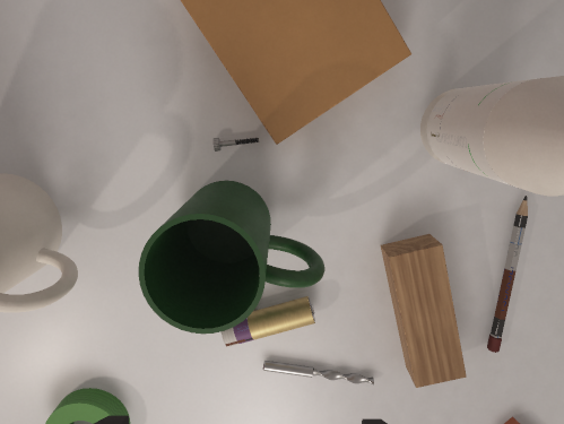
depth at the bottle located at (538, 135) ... 7.2 inches
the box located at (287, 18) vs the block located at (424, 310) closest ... The box
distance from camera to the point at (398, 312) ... 12.9 inches
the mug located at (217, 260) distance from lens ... 13.2 inches
